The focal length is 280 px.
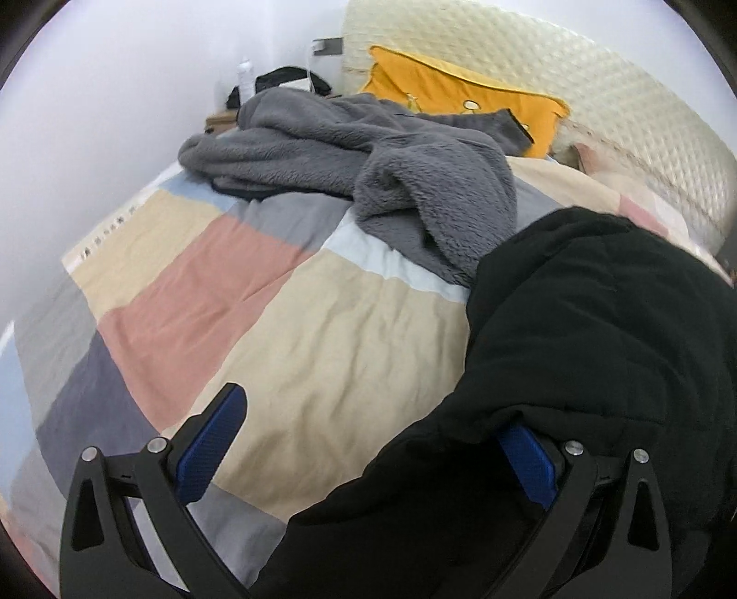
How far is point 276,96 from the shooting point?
1.457 ft

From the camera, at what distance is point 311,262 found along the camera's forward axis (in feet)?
0.938

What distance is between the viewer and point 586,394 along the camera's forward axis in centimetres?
7.1

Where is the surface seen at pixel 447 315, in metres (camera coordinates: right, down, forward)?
(0.075, 0.011, 0.248)

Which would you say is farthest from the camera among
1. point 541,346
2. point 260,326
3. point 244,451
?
point 260,326

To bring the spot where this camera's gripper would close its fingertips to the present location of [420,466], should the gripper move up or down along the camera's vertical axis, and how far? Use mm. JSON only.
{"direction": "down", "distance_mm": 35}

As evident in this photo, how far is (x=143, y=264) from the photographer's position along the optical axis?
0.282 meters

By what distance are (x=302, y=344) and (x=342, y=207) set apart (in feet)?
0.644

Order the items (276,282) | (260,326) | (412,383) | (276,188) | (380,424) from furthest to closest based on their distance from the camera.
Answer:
(276,188) → (276,282) → (260,326) → (412,383) → (380,424)

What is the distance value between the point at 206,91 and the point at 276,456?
126.6 centimetres

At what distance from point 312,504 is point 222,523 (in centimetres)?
5.9

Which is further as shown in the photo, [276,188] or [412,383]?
[276,188]

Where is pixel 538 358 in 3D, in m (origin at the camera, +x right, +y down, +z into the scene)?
(0.066, 0.021, 0.092)

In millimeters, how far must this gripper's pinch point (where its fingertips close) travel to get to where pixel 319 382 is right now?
78

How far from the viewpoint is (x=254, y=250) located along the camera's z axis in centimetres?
29.8

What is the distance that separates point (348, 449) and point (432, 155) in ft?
0.955

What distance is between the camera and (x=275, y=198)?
35.7 cm

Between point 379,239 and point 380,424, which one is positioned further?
point 379,239

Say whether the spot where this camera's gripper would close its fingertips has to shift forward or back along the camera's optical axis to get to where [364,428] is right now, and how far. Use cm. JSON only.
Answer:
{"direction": "forward", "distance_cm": 4.7}

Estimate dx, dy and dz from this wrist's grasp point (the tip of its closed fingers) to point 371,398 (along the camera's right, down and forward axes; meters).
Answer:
(0.005, 0.033, 0.063)

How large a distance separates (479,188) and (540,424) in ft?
0.903

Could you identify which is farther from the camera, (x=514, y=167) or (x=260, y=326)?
(x=514, y=167)

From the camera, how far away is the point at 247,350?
21.1 centimetres

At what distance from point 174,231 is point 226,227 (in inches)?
3.51

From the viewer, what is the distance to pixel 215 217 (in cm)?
34.1

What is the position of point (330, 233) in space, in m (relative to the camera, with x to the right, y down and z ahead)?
(-0.039, -0.079, 0.316)

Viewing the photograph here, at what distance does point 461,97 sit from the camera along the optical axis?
614 millimetres
